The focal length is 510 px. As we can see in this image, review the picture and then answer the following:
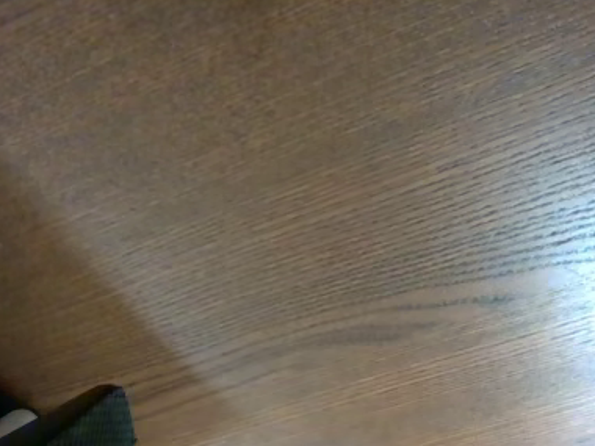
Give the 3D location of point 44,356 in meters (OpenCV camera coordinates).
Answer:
(-0.114, 0.061, 0.248)

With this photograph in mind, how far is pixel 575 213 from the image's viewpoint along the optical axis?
18.6 cm

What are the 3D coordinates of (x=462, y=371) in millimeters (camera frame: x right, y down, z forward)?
(77, 70, 228)

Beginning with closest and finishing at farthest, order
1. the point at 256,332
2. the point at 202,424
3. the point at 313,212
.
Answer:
the point at 313,212 < the point at 256,332 < the point at 202,424

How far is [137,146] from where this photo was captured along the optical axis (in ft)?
0.640

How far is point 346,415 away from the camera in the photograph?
0.816 feet

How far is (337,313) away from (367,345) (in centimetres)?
2.2

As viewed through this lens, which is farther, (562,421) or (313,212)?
(562,421)

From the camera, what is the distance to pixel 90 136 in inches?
7.70

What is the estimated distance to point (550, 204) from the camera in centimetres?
18.6

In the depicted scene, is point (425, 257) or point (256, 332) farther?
point (256, 332)

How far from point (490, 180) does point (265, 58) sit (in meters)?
0.093

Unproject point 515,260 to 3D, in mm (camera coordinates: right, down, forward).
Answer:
(90, 15, 199)

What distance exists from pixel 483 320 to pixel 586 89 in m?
0.104

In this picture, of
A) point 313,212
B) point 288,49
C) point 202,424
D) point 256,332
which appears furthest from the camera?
point 202,424

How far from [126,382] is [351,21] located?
0.192 metres

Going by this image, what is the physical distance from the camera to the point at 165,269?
0.219m

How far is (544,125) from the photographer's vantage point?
0.173 meters

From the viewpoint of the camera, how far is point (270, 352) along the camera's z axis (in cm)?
23.5

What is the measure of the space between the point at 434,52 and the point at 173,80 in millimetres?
90

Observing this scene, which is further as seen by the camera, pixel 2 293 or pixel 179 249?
pixel 2 293

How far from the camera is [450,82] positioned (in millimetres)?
170

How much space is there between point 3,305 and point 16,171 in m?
0.067
